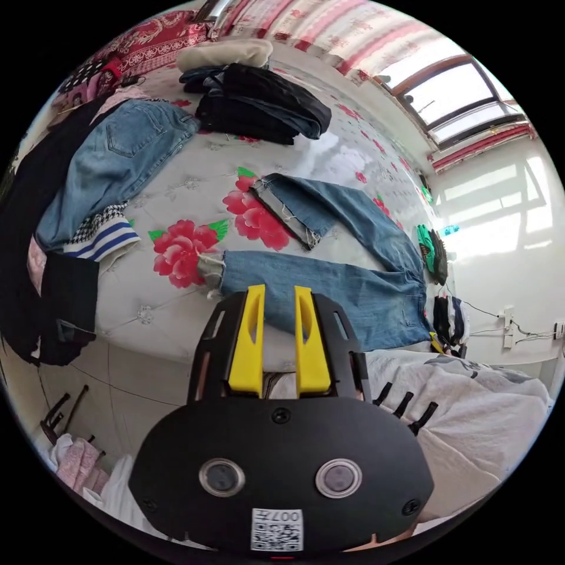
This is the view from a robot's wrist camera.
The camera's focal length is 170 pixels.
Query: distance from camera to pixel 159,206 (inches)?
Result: That's 9.5 inches.
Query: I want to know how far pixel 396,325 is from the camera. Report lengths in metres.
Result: Looks like 0.495 metres.
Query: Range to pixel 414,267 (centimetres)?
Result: Around 60.9 centimetres.
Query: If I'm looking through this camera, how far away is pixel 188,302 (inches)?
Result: The camera is 9.7 inches from pixel 188,302.
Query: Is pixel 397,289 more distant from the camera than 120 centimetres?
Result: No
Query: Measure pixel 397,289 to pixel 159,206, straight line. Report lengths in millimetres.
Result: Roughly 703 millimetres in a straight line.
